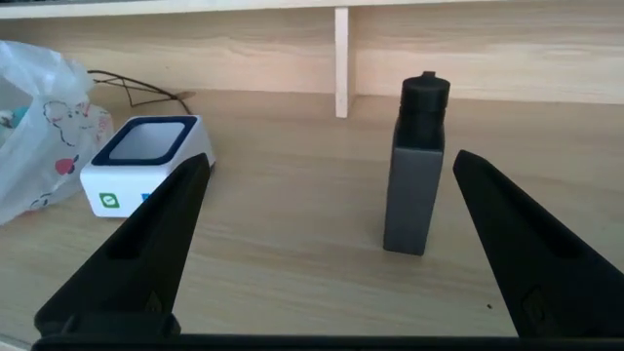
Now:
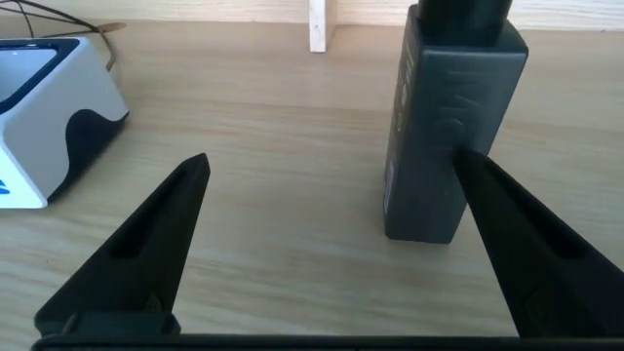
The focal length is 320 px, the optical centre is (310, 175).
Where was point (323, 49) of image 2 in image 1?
[345, 115]
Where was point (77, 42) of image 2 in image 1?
[195, 118]
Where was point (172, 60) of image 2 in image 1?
[236, 122]
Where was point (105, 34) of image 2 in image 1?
[183, 101]
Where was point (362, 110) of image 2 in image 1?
[373, 161]
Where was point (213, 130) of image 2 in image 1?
[271, 173]
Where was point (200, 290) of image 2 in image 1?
[276, 266]
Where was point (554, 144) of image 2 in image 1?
hidden
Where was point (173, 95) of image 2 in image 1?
[240, 148]
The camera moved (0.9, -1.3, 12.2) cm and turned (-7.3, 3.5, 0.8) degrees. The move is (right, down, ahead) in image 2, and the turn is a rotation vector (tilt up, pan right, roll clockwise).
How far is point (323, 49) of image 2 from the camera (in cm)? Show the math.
Same point in image 1: (345, 115)
Lens distortion: small
Without the rotation = (345, 115) rotated by (7.3, -3.5, -0.8) degrees = (325, 72)
Shift in y = 72 - 49 = 23 px
Pixels from centre = 72 - 175 = -103 px
Depth = (focal length * move down - pixels from centre * move ahead) / shift = (320 * (-1.3) - (-103) * 12.2) / 23 = (-416 - (-1256.6)) / 23 = 840.6 / 23 = 36.5 cm
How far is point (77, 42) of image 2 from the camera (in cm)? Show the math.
Same point in image 1: (195, 118)
Lens distortion: small
Without the rotation = (195, 118) rotated by (7.3, -3.5, -0.8) degrees = (167, 75)
Shift in x = 167 - 77 = 90 px
Pixels from centre = 167 - 310 = -143 px
Depth = (focal length * move right - pixels from centre * move ahead) / shift = (320 * 0.9 - (-143) * 12.2) / 90 = (288 - (-1744.6)) / 90 = 2032.6 / 90 = 22.6 cm
